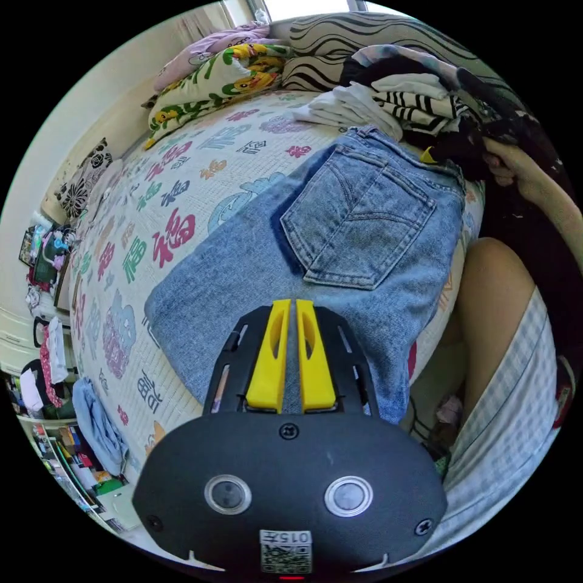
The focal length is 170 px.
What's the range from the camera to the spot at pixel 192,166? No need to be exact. 35 cm
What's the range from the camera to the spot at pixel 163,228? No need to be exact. 31 cm
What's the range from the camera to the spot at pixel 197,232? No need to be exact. 28 cm
